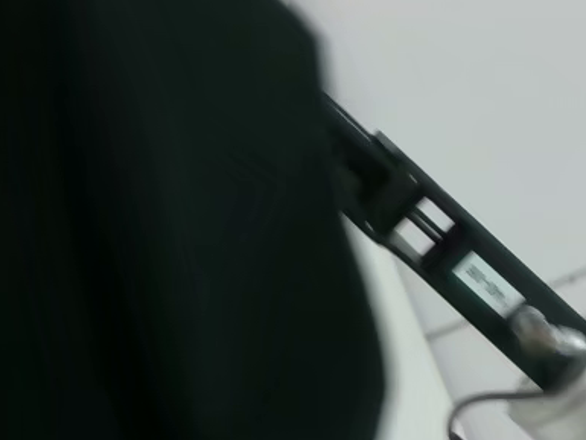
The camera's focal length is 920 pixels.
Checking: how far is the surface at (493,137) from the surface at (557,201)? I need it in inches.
about 2.6 inches
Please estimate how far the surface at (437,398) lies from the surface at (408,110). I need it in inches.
about 8.8 inches
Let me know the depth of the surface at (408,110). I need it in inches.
about 28.4 inches
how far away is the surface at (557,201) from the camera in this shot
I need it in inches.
about 26.5 inches
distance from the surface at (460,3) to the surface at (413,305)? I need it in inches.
about 9.0 inches
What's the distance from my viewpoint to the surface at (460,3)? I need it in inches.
about 28.0 inches
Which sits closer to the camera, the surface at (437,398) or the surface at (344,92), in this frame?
the surface at (437,398)
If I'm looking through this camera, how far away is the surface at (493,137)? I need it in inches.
about 27.4 inches
